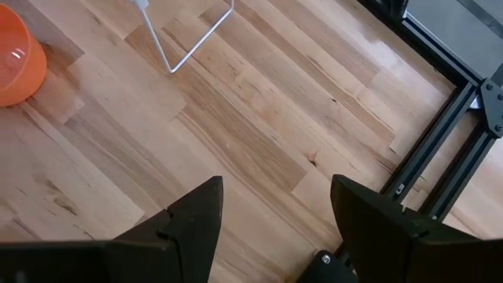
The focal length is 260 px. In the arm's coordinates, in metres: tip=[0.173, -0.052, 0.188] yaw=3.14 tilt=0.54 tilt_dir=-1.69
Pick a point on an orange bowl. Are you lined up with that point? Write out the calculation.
Orange bowl: at (25, 78)
Where the gripper would land: (253, 186)
Offset right in the picture ≈ -0.247 m
Offset up in the picture ≈ 0.113 m
Picture right, in the arm's axes = (cos(yaw), sin(yaw)) = (cos(3.14), sin(3.14)) = (-1.000, 0.002)
Picture up, in the arm's axes = (-sin(yaw), cos(yaw)) = (-0.002, -1.000)
Move = offset right × picture right + offset up × picture up = -0.247 × (-1.000, 0.002) + 0.113 × (-0.002, -1.000) = (0.247, -0.113) m
Target = tip + move = (0.173, -0.052) + (0.247, -0.113) = (0.420, -0.165) m
Length of the move = √(0.247² + (-0.113)²) = 0.272 m
Lined up (within 0.02 m)? 0.272 ≥ 0.02, so no
